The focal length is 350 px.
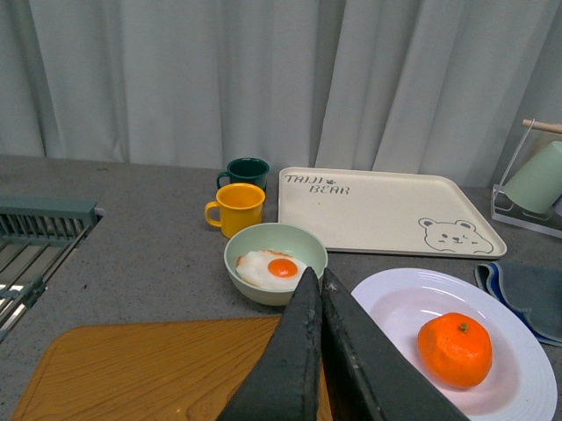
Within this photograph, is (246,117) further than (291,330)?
Yes

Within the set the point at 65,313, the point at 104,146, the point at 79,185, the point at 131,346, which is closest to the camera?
the point at 131,346

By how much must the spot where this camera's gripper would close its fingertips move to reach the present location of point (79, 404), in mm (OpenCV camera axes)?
(-196, 157, 219)

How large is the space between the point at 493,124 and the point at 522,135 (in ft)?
0.177

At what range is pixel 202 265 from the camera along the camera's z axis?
50.4 cm

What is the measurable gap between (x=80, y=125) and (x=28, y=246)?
0.886 feet

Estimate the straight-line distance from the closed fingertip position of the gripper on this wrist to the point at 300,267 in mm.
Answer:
382

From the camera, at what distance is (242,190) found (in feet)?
1.873

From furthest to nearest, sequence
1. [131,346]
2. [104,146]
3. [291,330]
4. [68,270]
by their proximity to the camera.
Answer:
[104,146]
[68,270]
[131,346]
[291,330]

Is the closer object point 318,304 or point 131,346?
point 318,304

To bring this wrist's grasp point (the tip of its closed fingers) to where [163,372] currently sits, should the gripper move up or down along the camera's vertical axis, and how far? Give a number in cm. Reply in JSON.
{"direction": "down", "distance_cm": 14.0}

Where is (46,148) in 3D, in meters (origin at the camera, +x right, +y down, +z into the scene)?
(-0.519, -0.149, 0.772)

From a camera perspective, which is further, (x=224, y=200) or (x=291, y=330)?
(x=224, y=200)

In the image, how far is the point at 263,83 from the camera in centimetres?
66.7

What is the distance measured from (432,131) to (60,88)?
2.426ft

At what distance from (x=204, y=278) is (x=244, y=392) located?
1.437 feet

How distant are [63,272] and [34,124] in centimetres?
43.4

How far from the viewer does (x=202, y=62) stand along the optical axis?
64.5cm

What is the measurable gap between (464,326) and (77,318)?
43.5cm

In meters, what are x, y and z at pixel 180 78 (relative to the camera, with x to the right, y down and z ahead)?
(-0.189, -0.260, 0.662)

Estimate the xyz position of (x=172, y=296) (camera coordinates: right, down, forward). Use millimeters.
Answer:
(-139, 105, 451)

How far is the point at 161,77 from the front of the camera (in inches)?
26.13

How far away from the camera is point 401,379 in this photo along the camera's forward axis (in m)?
0.061

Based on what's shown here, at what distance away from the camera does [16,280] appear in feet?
1.707

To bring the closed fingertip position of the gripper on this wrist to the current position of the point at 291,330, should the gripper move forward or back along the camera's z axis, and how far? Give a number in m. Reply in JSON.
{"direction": "back", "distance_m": 0.030}

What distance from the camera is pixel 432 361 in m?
0.355

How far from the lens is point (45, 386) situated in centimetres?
33.3
